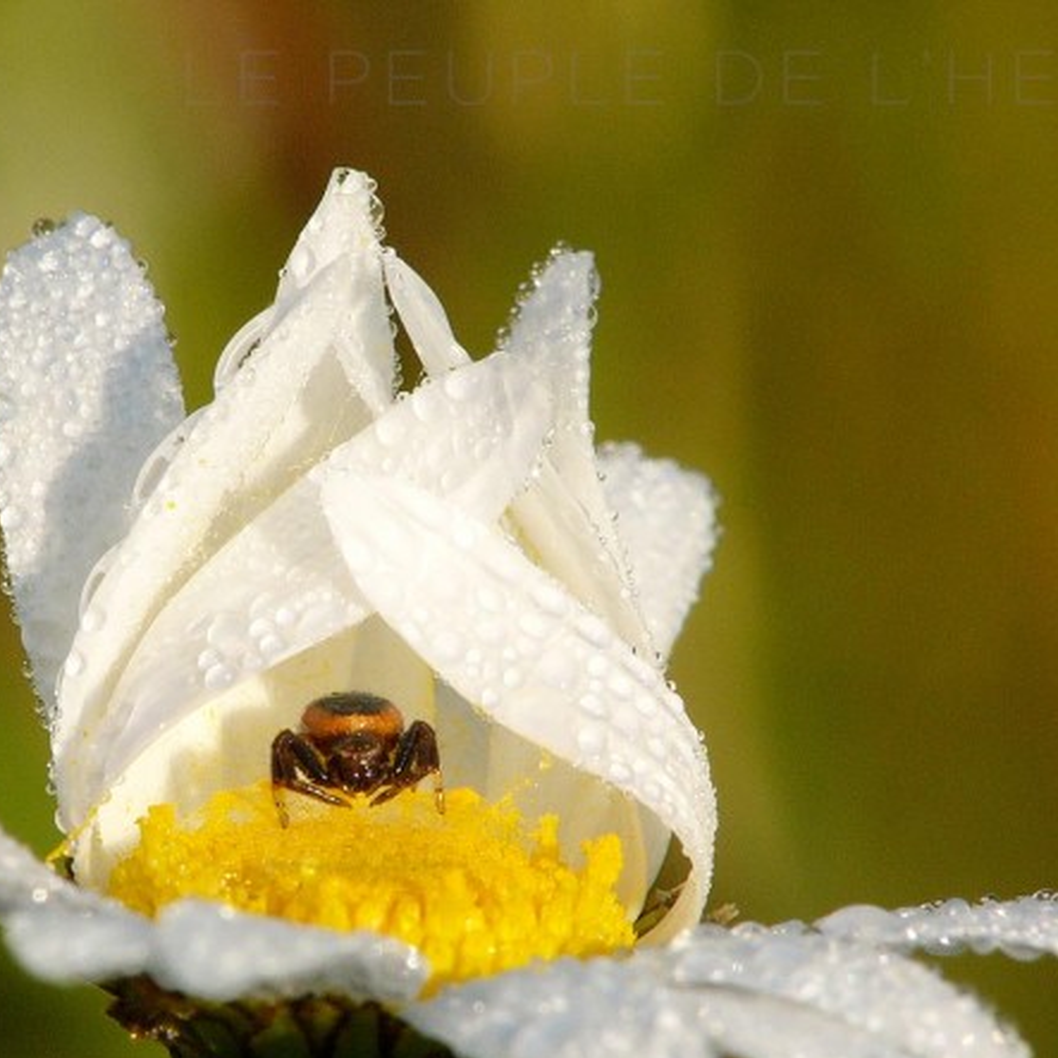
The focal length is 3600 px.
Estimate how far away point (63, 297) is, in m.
0.120
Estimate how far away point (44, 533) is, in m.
0.115
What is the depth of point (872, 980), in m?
0.093
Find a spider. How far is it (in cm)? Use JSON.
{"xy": [354, 753], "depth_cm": 10.8}
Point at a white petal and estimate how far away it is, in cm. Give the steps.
Position in the image: (220, 486)
Edges: (58, 786), (373, 261)
Apparent size = √((373 − 58)² + (786 − 261)²) = 612 px
Physical size ≈ 1.8 cm
Depth = focal length × physical size / apparent size = 3600 × 1.8 / 612 = 10.6 cm
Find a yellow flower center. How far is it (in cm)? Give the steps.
Position in the image: (392, 877)
Edges: (120, 863), (626, 915)
Apparent size = √((626 − 120)² + (915 − 863)²) = 509 px
Physical size ≈ 1.5 cm
Depth = focal length × physical size / apparent size = 3600 × 1.5 / 509 = 10.6 cm
